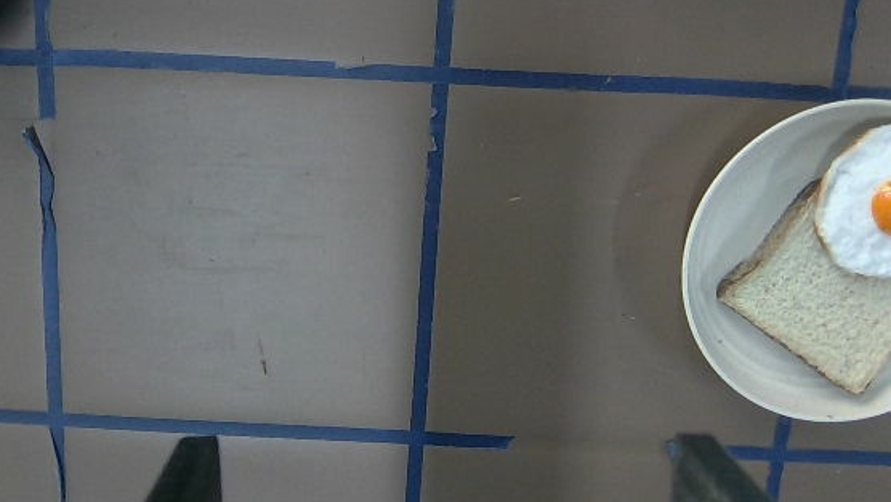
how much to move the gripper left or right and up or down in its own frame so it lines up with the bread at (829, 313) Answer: right 258mm / down 52mm
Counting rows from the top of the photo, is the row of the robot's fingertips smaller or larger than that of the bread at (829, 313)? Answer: larger
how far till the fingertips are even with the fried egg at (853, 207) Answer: 277mm
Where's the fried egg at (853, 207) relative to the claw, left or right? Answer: right
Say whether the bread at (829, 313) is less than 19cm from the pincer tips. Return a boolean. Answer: false
